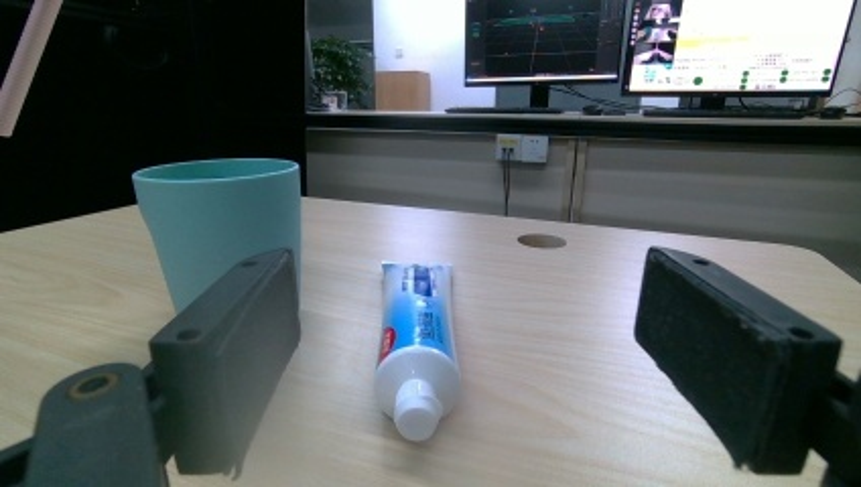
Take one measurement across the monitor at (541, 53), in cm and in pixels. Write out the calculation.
Actual size ≈ 57.9 cm
Endpoints: (466, 53), (620, 53)
Apparent size = 620 - 466 = 154 px
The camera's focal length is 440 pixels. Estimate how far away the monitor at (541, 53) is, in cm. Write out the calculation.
Distance from the camera = focal length × actual size / apparent size = 440 × 57.9 / 154 = 165.4 cm
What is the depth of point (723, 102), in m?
1.513
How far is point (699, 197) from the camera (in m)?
1.324
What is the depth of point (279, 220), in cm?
23.5
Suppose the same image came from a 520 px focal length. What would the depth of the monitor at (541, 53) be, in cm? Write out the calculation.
Distance from the camera = focal length × actual size / apparent size = 520 × 57.9 / 154 = 195.5 cm
